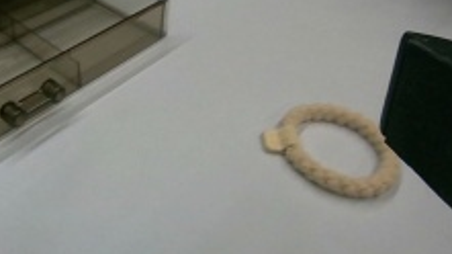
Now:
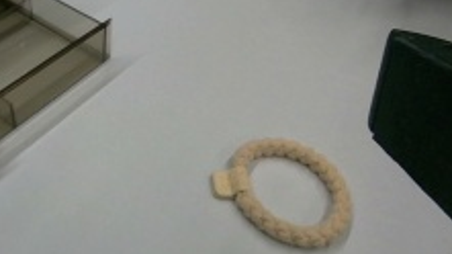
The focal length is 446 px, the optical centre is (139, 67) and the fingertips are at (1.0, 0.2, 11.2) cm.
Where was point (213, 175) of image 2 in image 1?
[264, 133]
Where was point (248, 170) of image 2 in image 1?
[297, 130]
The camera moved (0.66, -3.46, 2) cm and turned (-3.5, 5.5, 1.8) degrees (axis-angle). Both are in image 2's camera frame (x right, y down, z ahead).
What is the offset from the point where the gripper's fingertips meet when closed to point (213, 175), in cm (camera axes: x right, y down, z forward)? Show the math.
In image 1: (264, 133)
Lens distortion: small
With the camera's turn undone = (264, 133) rotated by (3.5, -5.5, -1.8) degrees = (220, 101)
Disparity in y = 101 - 175 = -74 px
Pixels from centre = 101 - 67 = 34 px
Depth = (focal length × move down - pixels from centre × move ahead) / disparity = (446 × (-3.46) - 34 × 2) / (-74) = (-1543.16 - 68) / (-74) = -1611.16 / (-74) = 21.8 cm
Right of the camera = (x - centre x) × depth / focal length = (213 - 139) × 21.8 / 446 = 3.6 cm
Down from the camera = (y - centre y) × depth / focal length = (175 - 67) × 21.8 / 446 = 5.3 cm
Offset = (right, down, depth) - fingertips = (3.6, 5.3, 21.8) - (1.0, 0.2, 11.2) = (2.6, 5.1, 10.6) cm
Would the fingertips close on that exact spot? no
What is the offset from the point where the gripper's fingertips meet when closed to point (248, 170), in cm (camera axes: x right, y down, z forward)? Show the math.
In image 1: (297, 130)
Lens distortion: small
With the camera's turn undone = (297, 130) rotated by (3.5, -5.5, -1.8) degrees = (251, 97)
Disparity in y = 97 - 170 = -73 px
Pixels from centre = 97 - 67 = 30 px
Depth = (focal length × move down - pixels from centre × move ahead) / disparity = (446 × (-3.46) - 30 × 2) / (-73) = (-1543.16 - 60) / (-73) = -1603.16 / (-73) = 22.0 cm
Right of the camera = (x - centre x) × depth / focal length = (248 - 139) × 22.0 / 446 = 5.4 cm
Down from the camera = (y - centre y) × depth / focal length = (170 - 67) × 22.0 / 446 = 5.1 cm
Offset = (right, down, depth) - fingertips = (5.4, 5.1, 22.0) - (1.0, 0.2, 11.2) = (4.4, 4.9, 10.8) cm
Would the fingertips close on that exact spot? no
